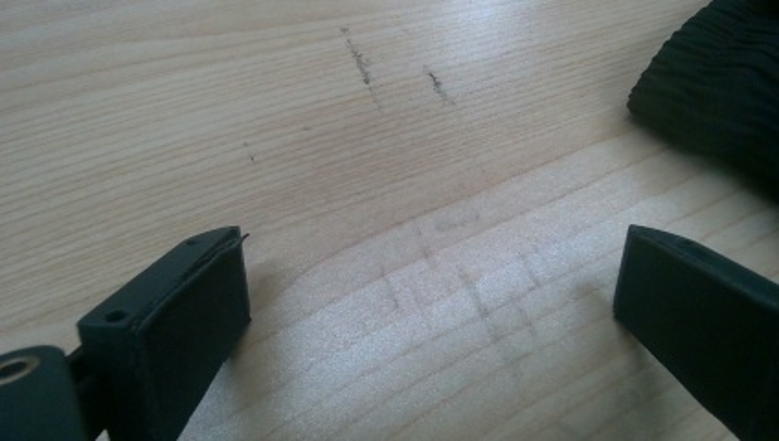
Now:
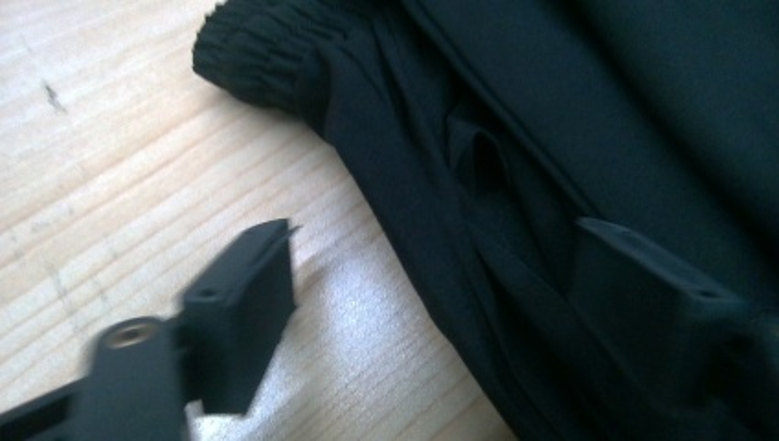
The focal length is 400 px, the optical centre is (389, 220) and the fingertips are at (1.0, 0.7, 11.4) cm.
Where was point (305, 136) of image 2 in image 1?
[745, 194]
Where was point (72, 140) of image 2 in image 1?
[466, 136]
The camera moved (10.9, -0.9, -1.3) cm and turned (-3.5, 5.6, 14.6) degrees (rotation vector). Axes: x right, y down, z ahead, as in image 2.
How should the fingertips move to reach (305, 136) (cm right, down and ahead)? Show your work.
In image 1: (745, 194)
Lens distortion: small
With the camera's turn undone = (745, 194) rotated by (3.5, -5.6, -14.6) degrees = (665, 94)
Shift in x = 665 - 305 = 360 px
Pixels from centre = 665 - 389 = 276 px
Depth = (focal length · move right - pixels from centre · move ahead) / shift = (400 · 10.9 - 276 · (-1.3)) / 360 = (4360 - (-358.8)) / 360 = 4718.8 / 360 = 13.1 cm
Right of the camera = (x - centre x) · depth / focal length = (305 - 389) · 13.1 / 400 = -2.8 cm
Down from the camera = (y - centre y) · depth / focal length = (136 - 220) · 13.1 / 400 = -2.8 cm
From the fingertips = (right, down, depth) - fingertips = (-2.8, -2.8, 13.1) - (1.0, 0.7, 11.4) = (-3.8, -3.5, 1.7) cm
Between the fingers? no
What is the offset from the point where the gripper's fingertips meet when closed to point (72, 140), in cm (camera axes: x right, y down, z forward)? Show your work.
In image 1: (466, 136)
Lens distortion: small
With the camera's turn undone = (466, 136) rotated by (3.5, -5.6, -14.6) degrees = (401, 100)
Shift in x = 401 - 72 = 329 px
Pixels from centre = 401 - 389 = 12 px
Depth = (focal length · move right - pixels from centre · move ahead) / shift = (400 · 10.9 - 12 · (-1.3)) / 329 = (4360 - (-15.6)) / 329 = 4375.6 / 329 = 13.3 cm
Right of the camera ≈ -10.7 cm
Down from the camera ≈ -2.7 cm
From the fingertips = (right, down, depth) - fingertips = (-10.7, -2.7, 13.3) - (1.0, 0.7, 11.4) = (-11.7, -3.4, 1.9) cm
Between the fingers? no
